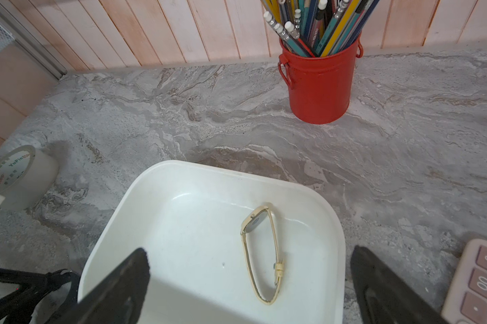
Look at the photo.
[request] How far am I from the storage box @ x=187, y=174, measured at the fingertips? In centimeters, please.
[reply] 21.8 centimeters
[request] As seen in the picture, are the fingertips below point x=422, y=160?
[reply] yes
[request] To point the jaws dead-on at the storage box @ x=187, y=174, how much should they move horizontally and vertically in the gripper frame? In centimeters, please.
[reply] 8.7 centimeters left; 9.0 centimeters down
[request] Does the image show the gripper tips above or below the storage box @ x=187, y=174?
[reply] below
